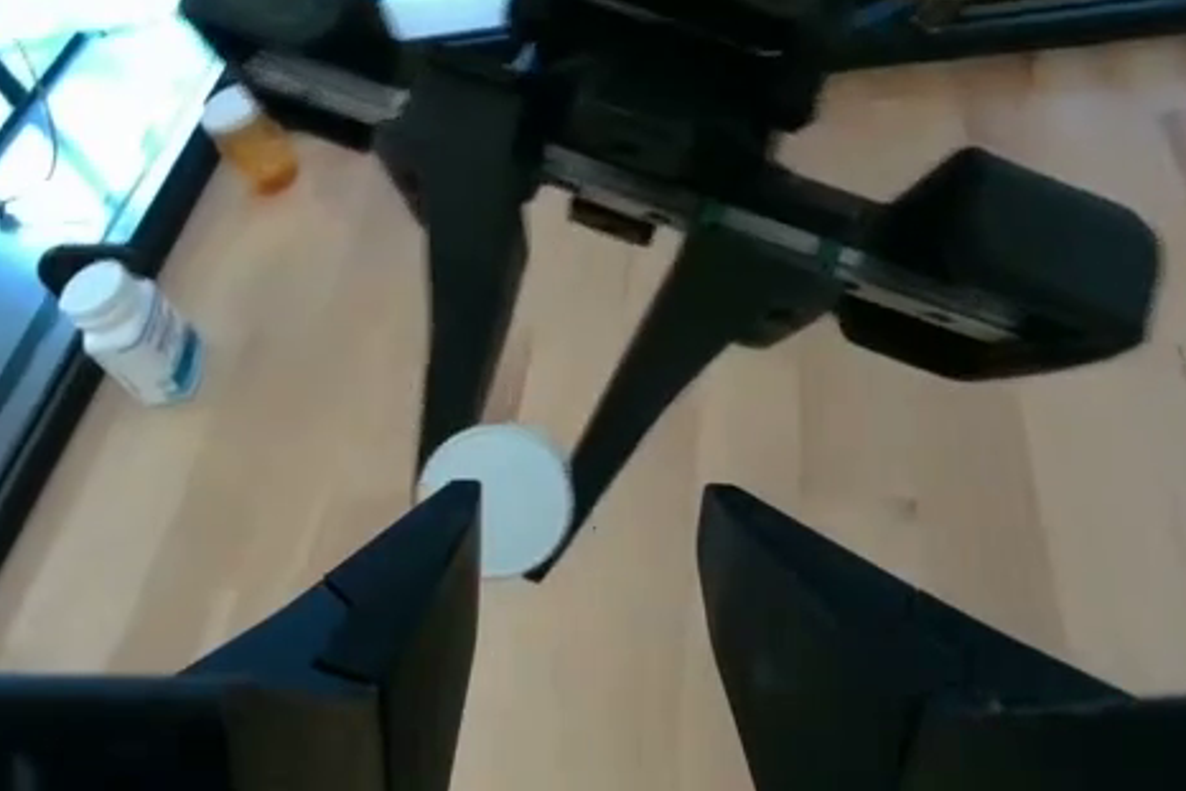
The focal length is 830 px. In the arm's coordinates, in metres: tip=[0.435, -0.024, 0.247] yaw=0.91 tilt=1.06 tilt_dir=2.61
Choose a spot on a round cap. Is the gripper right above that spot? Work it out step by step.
Round cap: at (497, 453)
Going straight down, the gripper lands: below the picture
Error right in the picture ≈ -0.019 m
Error up in the picture ≈ 0.027 m
Picture right, in the arm's axes = (cos(yaw), sin(yaw)) = (cos(0.91), sin(0.91)) = (0.614, 0.790)
Picture up, in the arm's axes = (-sin(yaw), cos(yaw)) = (-0.790, 0.614)
Move = error right × picture right + error up × picture up = -0.019 × (0.614, 0.790) + 0.027 × (-0.790, 0.614) = (-0.033, 0.002) m
Target = tip + move = (0.435, -0.024) + (-0.033, 0.002) = (0.402, -0.022) m
Length of the move = √((-0.033)² + 0.002²) = 0.033 m
Lined up (within 0.02 m)? 0.033 ≥ 0.02, so no
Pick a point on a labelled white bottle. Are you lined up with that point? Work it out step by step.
Labelled white bottle: at (141, 339)
Going straight down, the gripper lands: below the picture
Error right in the picture ≈ -0.276 m
Error up in the picture ≈ 0.263 m
Picture right, in the arm's axes = (cos(yaw), sin(yaw)) = (cos(0.91), sin(0.91)) = (0.614, 0.790)
Picture up, in the arm's axes = (-sin(yaw), cos(yaw)) = (-0.790, 0.614)
Move = error right × picture right + error up × picture up = -0.276 × (0.614, 0.790) + 0.263 × (-0.790, 0.614) = (-0.377, -0.057) m
Target = tip + move = (0.435, -0.024) + (-0.377, -0.057) = (0.058, -0.081) m
Length of the move = √((-0.377)² + (-0.057)²) = 0.381 m
Lined up (within 0.02 m)? 0.381 ≥ 0.02, so no
